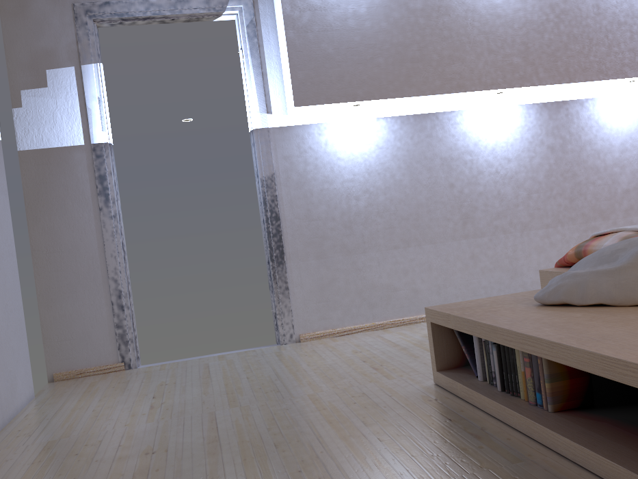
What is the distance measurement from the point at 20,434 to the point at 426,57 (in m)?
2.89

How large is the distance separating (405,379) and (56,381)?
2025mm

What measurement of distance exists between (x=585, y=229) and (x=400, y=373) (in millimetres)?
2130

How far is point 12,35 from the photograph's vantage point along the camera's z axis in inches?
132

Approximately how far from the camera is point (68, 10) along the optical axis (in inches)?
135

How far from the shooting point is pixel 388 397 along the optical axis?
2.31m

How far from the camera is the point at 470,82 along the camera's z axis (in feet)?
12.1

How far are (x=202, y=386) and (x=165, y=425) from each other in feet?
1.81

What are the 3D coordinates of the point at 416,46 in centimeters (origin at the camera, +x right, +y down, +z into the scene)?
(58, -114, 361)

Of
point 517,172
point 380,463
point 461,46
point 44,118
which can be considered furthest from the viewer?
point 517,172

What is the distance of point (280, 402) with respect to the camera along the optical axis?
95.4 inches

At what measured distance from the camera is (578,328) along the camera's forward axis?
1.67 metres

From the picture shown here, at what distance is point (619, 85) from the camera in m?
4.11

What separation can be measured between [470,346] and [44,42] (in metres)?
2.83

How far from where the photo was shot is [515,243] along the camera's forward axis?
3976 mm

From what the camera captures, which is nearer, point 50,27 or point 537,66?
point 50,27

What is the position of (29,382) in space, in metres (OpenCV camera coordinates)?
(-1.44, 0.71, 2.98)

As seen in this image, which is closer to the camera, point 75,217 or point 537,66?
point 75,217

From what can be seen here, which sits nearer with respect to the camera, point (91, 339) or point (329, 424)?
point (329, 424)

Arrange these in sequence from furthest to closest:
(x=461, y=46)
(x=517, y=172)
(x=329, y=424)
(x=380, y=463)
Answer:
1. (x=517, y=172)
2. (x=461, y=46)
3. (x=329, y=424)
4. (x=380, y=463)

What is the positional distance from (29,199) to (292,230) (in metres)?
1.50

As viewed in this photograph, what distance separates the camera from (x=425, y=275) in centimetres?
384

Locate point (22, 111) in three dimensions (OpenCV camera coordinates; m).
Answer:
(-1.66, -0.71, 3.37)
